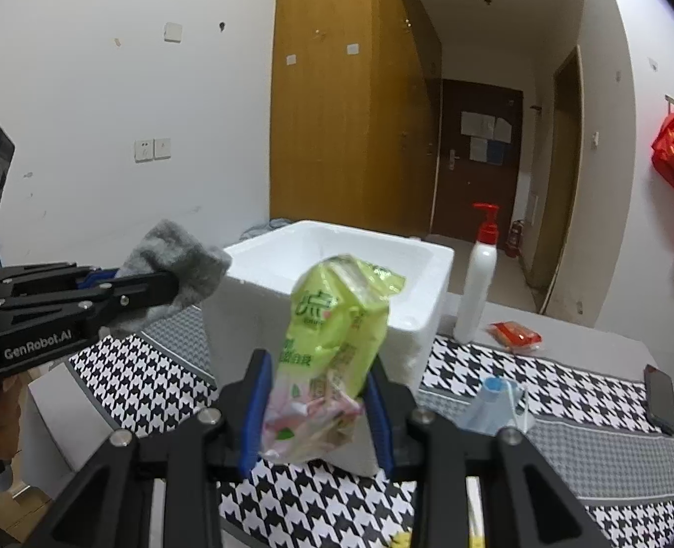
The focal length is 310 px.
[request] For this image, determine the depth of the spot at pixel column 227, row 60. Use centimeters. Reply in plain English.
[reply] The spot at pixel column 227, row 60 has a depth from the camera of 112.7 cm.
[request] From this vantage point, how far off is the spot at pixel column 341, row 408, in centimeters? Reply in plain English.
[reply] The range from the camera to the spot at pixel column 341, row 408 is 9.3 cm.
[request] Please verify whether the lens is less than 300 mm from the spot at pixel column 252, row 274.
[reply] Yep.
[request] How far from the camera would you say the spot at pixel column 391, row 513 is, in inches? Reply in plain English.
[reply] The camera sees the spot at pixel column 391, row 513 at a depth of 7.4 in.
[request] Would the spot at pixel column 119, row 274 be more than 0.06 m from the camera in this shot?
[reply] Yep.
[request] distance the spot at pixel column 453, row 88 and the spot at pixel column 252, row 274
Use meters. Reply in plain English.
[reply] The spot at pixel column 252, row 274 lies at a distance from the spot at pixel column 453, row 88 of about 3.997 m.
